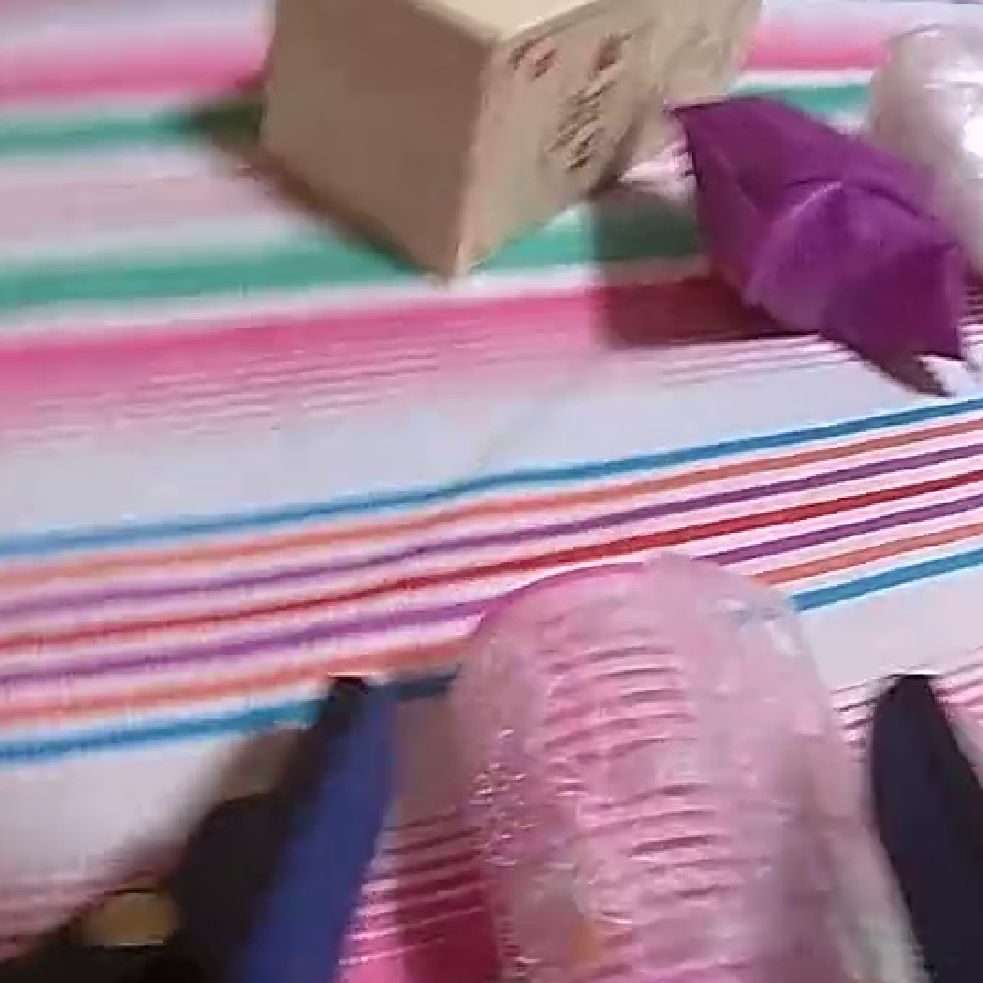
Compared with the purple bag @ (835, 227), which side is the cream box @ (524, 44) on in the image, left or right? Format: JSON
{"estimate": "left"}
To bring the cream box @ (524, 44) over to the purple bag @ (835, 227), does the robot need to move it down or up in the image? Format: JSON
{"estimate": "down"}
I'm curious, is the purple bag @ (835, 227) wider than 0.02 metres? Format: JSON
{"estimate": true}
